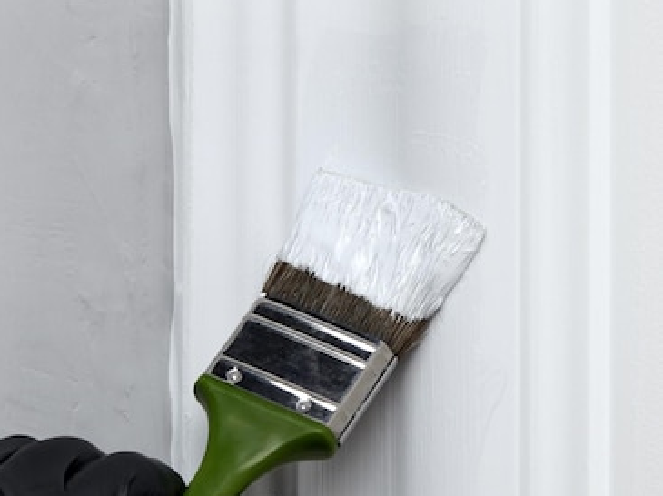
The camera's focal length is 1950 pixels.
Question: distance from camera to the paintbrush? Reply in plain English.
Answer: It's about 60 centimetres away.

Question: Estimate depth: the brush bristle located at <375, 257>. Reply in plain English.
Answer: The camera is 60 centimetres from the brush bristle located at <375, 257>.

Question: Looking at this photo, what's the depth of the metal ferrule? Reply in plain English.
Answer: Roughly 60 centimetres from the viewpoint.

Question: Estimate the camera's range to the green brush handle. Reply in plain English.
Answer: The depth is 60 centimetres.

